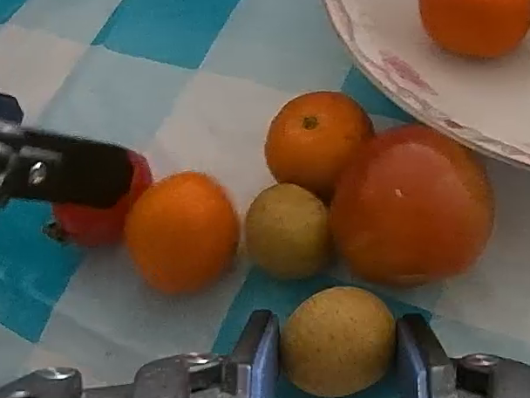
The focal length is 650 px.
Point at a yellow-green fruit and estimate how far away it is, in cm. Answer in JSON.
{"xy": [337, 340], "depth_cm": 13.3}
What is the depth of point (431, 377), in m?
0.104
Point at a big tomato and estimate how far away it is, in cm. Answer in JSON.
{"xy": [411, 205], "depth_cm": 15.5}
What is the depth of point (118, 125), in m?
0.229
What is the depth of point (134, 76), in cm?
23.9
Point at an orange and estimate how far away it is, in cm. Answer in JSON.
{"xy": [182, 231], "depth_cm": 17.3}
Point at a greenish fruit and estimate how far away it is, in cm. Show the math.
Location: (287, 229)
Edge pixels: (282, 183), (291, 280)
Span in pixels = √((291 - 282)² + (280 - 183)²) = 97 px
Real span ≈ 2.6 cm
Depth = focal length × real span / span in pixels = 650 × 2.6 / 97 = 17.4 cm
